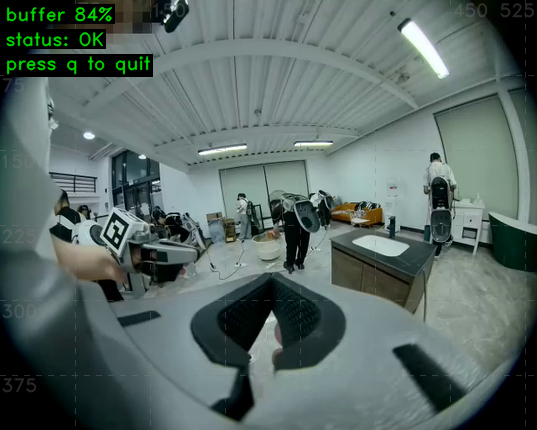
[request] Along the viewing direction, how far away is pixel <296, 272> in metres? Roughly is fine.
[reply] 1.9 metres
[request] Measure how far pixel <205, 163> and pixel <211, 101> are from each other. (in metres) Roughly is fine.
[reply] 3.2 metres
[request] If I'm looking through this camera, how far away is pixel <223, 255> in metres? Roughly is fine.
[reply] 3.0 metres
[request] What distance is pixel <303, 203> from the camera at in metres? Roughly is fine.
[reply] 1.7 metres
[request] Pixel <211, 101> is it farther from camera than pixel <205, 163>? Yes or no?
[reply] no
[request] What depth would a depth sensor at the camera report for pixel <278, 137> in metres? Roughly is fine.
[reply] 3.3 metres
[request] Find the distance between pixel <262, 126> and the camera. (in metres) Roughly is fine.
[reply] 2.6 metres
